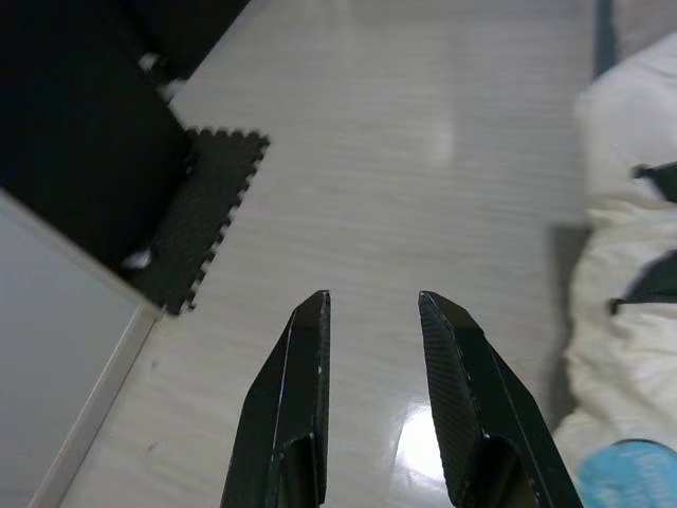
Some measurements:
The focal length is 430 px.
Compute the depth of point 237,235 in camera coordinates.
106.7 cm

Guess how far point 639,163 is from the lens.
42.5 cm

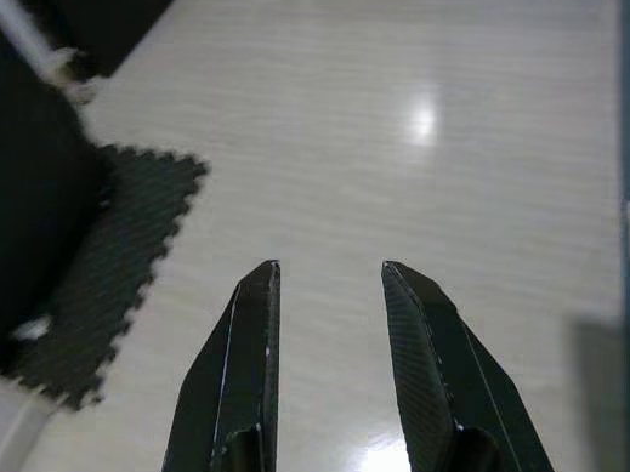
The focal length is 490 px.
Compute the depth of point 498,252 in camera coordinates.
88.2 cm

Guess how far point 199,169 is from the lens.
107.9 cm

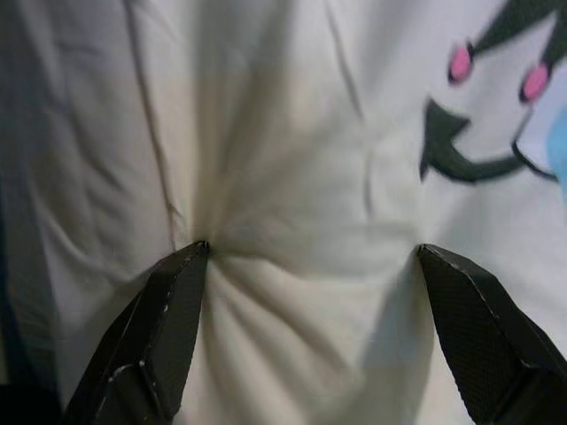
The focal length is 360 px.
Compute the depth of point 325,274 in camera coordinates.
10.2 cm

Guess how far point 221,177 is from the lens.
9.8 cm

